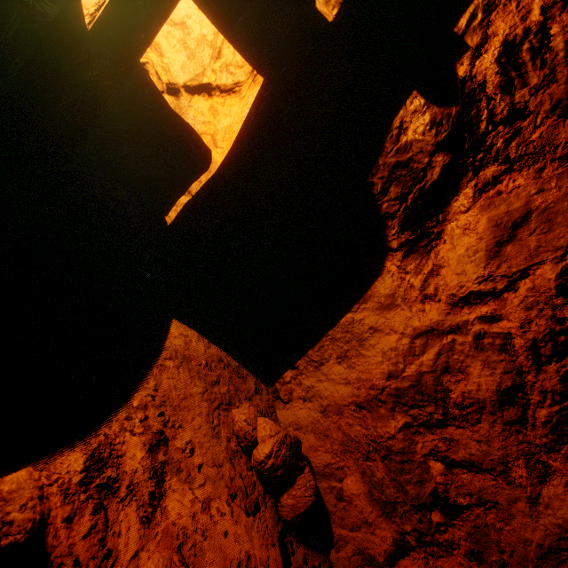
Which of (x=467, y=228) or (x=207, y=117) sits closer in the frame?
(x=467, y=228)

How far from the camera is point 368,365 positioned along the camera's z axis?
1604 millimetres

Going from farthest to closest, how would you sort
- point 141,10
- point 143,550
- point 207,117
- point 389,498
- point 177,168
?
point 177,168 > point 207,117 > point 389,498 > point 141,10 > point 143,550

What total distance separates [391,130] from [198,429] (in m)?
1.71

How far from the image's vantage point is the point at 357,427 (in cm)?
157

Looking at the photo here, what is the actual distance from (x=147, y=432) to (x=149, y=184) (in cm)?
192

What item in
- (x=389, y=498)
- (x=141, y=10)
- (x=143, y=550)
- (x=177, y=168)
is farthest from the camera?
(x=177, y=168)

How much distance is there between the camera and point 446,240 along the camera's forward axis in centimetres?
146

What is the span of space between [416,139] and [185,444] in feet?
5.74

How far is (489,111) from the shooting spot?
3.98 feet

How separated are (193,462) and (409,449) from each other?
1.06 meters

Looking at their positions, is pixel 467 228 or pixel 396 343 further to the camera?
pixel 396 343

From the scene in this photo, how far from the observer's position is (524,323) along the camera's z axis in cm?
133

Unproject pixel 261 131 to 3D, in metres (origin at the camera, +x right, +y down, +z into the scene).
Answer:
(-0.13, -0.90, 1.68)

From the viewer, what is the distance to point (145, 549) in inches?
34.8

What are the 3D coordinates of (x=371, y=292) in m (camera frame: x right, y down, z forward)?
(0.52, 0.05, 1.69)

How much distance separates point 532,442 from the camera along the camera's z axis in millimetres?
1272

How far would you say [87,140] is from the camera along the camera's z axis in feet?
7.64

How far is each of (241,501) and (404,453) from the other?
0.83m

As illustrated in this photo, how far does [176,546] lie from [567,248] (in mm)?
1945

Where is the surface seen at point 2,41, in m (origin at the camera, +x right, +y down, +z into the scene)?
(-1.25, -1.08, 1.26)

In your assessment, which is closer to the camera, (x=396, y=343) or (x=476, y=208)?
(x=476, y=208)

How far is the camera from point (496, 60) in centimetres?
116
